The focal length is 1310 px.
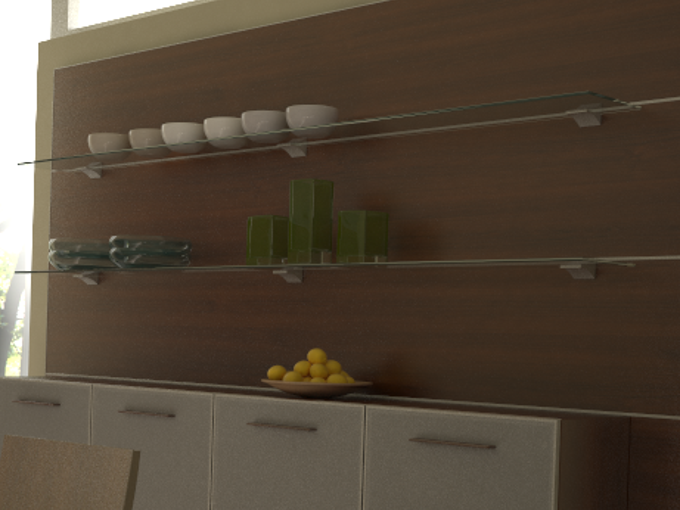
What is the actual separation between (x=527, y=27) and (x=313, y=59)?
82 centimetres

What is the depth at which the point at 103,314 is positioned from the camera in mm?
4934

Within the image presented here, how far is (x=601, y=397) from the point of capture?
348cm

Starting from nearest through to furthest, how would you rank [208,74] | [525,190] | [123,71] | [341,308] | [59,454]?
[59,454], [525,190], [341,308], [208,74], [123,71]

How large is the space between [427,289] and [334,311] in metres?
0.38

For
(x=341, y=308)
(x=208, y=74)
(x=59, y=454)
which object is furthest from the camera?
(x=208, y=74)

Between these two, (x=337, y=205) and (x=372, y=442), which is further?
(x=337, y=205)

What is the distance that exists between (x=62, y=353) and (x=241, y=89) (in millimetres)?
1348

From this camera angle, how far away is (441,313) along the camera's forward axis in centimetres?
386

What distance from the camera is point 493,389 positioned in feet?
12.2

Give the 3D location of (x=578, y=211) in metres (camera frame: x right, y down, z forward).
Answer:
(0.64, -0.11, 3.57)

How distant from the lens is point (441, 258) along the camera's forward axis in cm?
387

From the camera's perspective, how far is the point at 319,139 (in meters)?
4.11

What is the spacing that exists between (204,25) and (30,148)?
1275mm

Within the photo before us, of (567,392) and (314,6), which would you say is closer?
(567,392)

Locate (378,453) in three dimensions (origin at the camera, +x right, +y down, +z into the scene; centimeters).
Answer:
(10, 54, 353)

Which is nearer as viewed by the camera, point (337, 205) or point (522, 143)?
point (522, 143)

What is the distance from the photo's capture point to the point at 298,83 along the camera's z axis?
4.32 metres

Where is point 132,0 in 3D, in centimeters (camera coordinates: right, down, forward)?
(-82, -99, 519)

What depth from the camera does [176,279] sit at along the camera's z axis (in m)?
4.67

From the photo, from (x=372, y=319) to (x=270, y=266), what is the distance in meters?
0.35

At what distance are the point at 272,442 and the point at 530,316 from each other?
83 cm

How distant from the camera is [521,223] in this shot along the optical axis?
3.69 m
